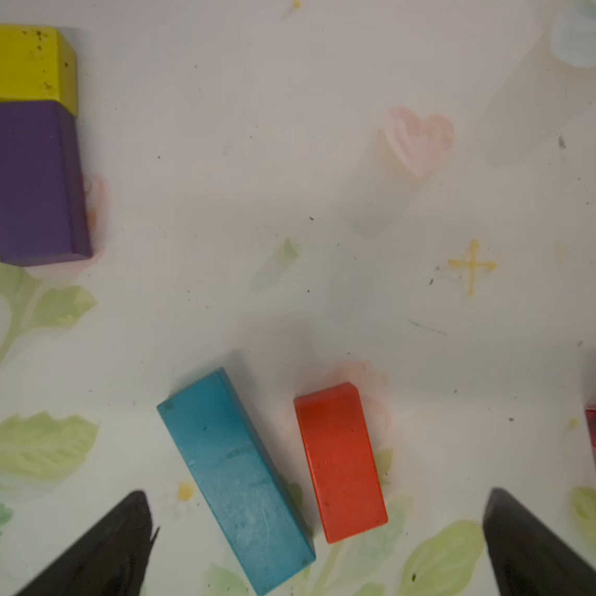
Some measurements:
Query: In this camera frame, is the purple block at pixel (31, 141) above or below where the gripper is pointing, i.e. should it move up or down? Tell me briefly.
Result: Up in the wrist-cam view.
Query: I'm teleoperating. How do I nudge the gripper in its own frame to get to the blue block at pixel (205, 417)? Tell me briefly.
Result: You'd move 4.8 centimetres left, 2.1 centimetres down and 5.1 centimetres forward.
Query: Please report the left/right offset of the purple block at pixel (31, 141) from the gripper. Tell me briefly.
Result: Should be 11.8 centimetres left.
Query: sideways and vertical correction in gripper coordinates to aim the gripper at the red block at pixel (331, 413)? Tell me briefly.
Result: It's 0.5 centimetres right and 2.5 centimetres down.
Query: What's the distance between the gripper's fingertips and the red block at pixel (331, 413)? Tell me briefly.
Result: 6.3 centimetres, roughly.
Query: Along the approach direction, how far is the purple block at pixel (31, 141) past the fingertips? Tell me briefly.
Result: Close to 9.2 centimetres.
